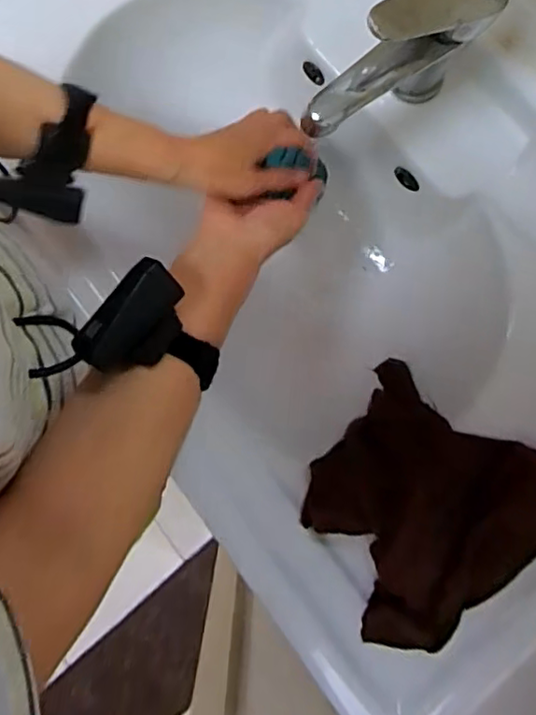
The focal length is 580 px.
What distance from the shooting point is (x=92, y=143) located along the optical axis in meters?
0.397

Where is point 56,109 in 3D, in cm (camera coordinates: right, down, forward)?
(-14.8, -17.1, 36.7)

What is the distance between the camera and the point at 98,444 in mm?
365

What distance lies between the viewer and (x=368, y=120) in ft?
1.747

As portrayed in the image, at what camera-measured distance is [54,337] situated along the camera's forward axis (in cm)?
45.9

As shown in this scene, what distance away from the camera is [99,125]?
393 millimetres

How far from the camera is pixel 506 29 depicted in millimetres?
437

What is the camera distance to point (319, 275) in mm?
688

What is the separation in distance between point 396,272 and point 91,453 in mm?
408

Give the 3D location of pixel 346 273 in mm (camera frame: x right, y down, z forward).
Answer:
(91, -106, 679)

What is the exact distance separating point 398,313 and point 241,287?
0.903 feet

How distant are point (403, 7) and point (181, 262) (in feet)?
0.765

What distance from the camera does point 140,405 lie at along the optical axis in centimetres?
38.8

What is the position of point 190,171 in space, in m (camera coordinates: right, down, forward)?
(-0.062, -0.148, 0.436)

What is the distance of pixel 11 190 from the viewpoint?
16.23 inches
